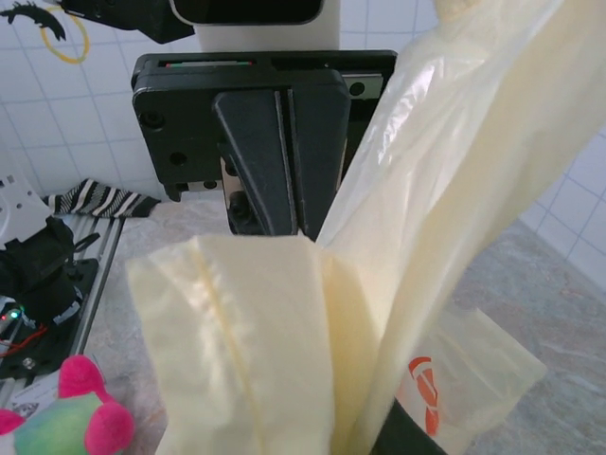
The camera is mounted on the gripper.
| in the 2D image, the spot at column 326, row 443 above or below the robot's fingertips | below |
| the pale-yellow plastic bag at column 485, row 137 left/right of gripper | right |
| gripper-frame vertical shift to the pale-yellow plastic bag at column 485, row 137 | 2.2 inches up |
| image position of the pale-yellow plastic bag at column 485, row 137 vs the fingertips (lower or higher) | higher |
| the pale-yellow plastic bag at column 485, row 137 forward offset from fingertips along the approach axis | 0.4 inches |
